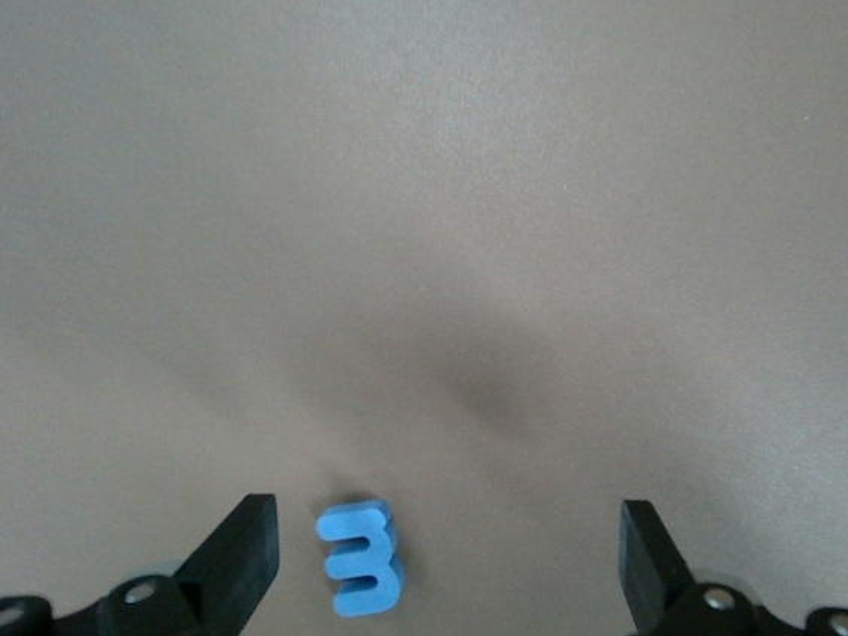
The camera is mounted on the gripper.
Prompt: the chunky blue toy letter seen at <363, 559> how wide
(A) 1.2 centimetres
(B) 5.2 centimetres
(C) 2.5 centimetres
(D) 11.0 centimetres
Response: (C)

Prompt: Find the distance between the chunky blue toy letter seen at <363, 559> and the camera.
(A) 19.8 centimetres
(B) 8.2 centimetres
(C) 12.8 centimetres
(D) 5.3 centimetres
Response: (A)

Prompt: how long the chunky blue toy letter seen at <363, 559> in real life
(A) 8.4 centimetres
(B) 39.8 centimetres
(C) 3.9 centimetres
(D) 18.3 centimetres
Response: (C)

